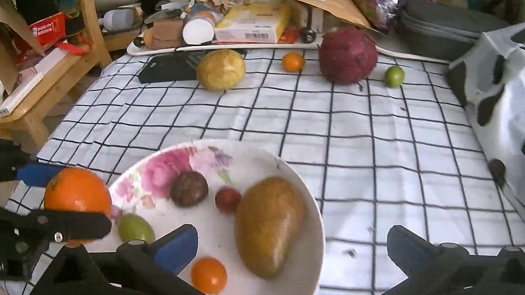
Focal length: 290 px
Q: Trimming one side off the image so that the big dark-red fruit @ (347, 55) is cut out, which side goes, the right or left?
a) right
b) left
A: a)
Q: After spinning the image a half circle, would the lime lie left or right of centre?
a) left
b) right
A: a)
Q: In the camera image, which way does the gripper travel when it goes straight from the lime over to the mango: left or right?
a) right
b) left
A: b)
Q: If a point cloud filter discards everything beyond a cutoff distance, which of the yellow round fruit @ (220, 69) or the orange @ (76, 194) could survive while the other is cut?
a) the orange
b) the yellow round fruit
A: a)
Q: If I stand where the camera is, which way do I move my hand to go from the small red fruit @ (227, 199) to the green fruit @ (134, 228), right or left?
a) right
b) left
A: b)
Q: Moving the small red fruit @ (227, 199) and the lime only sideways so that one eclipses the other as seen from the camera, which gets eclipsed, the small red fruit @ (227, 199) or the lime?
a) the small red fruit
b) the lime
A: b)
